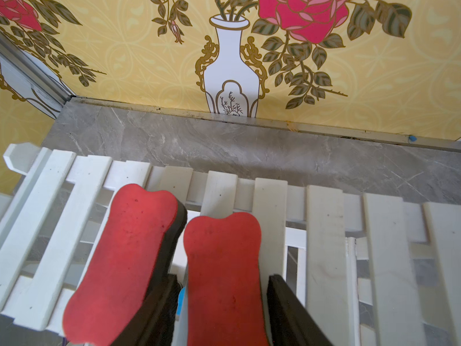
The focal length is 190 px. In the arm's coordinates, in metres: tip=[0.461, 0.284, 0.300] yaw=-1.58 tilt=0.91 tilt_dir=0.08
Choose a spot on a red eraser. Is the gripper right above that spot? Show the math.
Red eraser: pixel (222, 248)
Spot straight below the gripper: (219, 285)
Gap right in the image ≈ 0.002 m
Gap up in the image ≈ 0.015 m
Image right, in the arm's axes = (cos(yaw), sin(yaw)) = (cos(-1.58), sin(-1.58)) = (-0.009, -1.000)
Image up, in the arm's axes = (-sin(yaw), cos(yaw)) = (1.000, -0.009)
Move = gap right · image right + gap up · image up = 0.002 · (-0.009, -1.000) + 0.015 · (1.000, -0.009) = (0.015, -0.002) m
New position = tip + move = (0.461, 0.284) + (0.015, -0.002) = (0.476, 0.282) m
Length of the move = √(0.015² + (-0.002)²) = 0.015 m
Lined up (within 0.02 m)? 0.015 < 0.02, so yes
